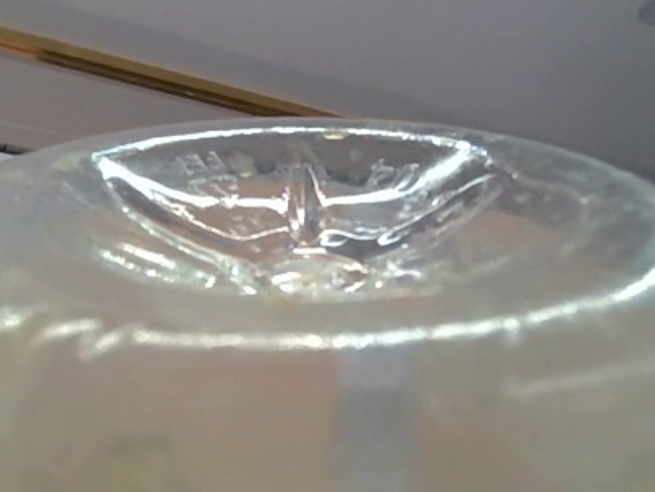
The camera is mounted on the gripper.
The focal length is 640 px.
- How far from the surface at (12, 25) is the surface at (576, 13)?
- ~1.91 m
- How far is the surface at (97, 75) from the surface at (413, 60)?
- ~1.16 m
- Determine the distance from the surface at (631, 159) to the surface at (26, 135).
- ~2.64 m
